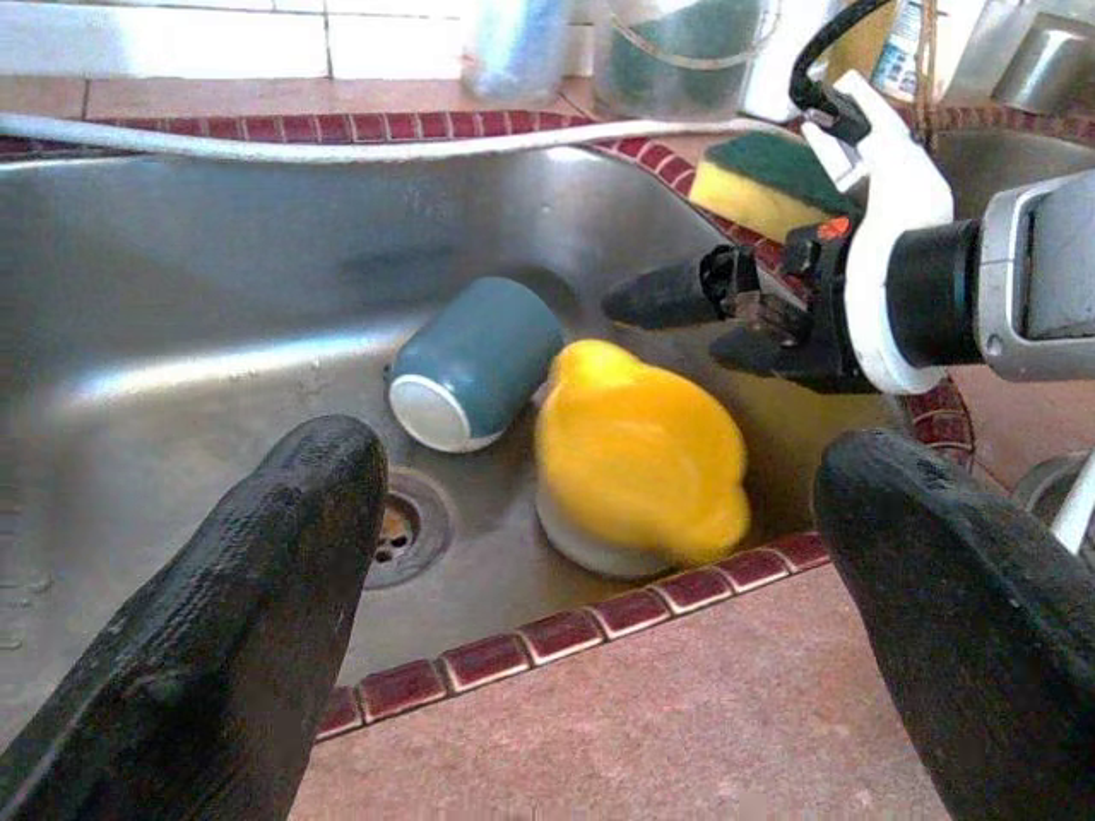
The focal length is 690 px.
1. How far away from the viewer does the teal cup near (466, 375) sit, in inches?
About 15.4 inches
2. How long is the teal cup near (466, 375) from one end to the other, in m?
About 0.115 meters
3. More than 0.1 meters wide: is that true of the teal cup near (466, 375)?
No
